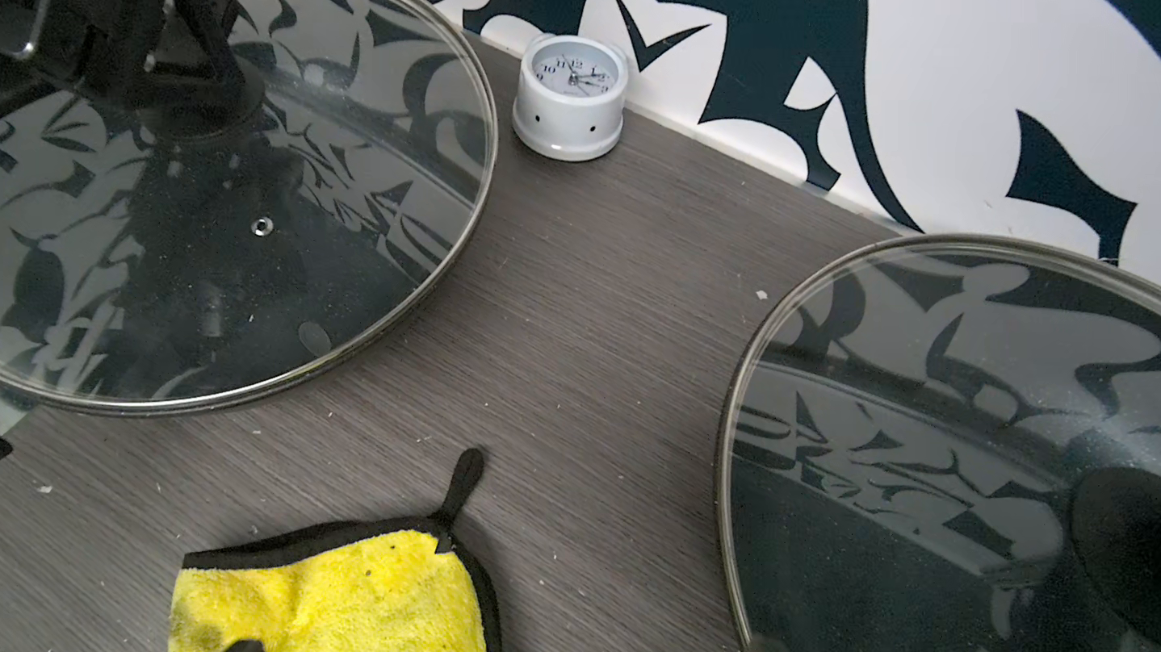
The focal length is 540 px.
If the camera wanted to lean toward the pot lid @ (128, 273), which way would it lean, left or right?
Left
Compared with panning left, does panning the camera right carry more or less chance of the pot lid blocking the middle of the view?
Less
